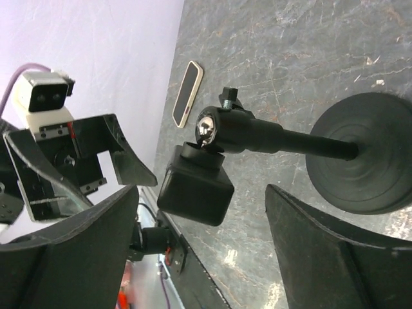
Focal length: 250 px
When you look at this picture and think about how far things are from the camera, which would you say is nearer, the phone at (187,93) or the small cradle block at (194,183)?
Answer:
small cradle block
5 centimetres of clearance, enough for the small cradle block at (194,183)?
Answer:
Yep.
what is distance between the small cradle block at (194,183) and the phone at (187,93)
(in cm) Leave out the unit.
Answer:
48.7
